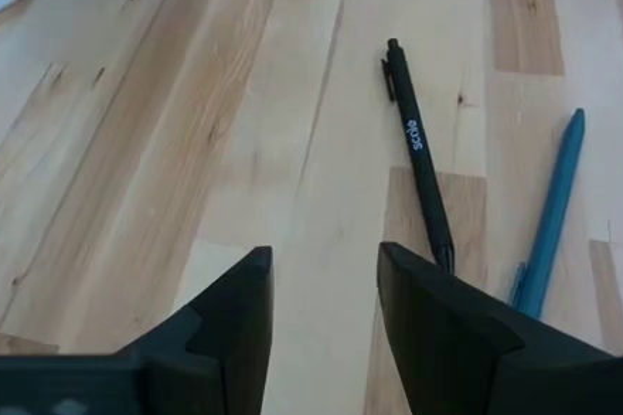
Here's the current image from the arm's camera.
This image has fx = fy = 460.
Distance from the end of the fingers to the black pen seen at 397,74, please.
A. 29.7 cm
B. 17.8 cm
B
Whether the blue pen seen at 533,276 is to the gripper's right.
A. No
B. Yes
B
Tell me how much farther the gripper must advance to line up with the blue pen seen at 533,276.
A. 45.3 cm
B. 13.4 cm
C. 7.3 cm
D. 24.6 cm
C
how much up/down does the arm need to go, in the gripper frame, to face the blue pen seen at 533,276 straight on
A. up 4.8 cm
B. down 4.8 cm
B
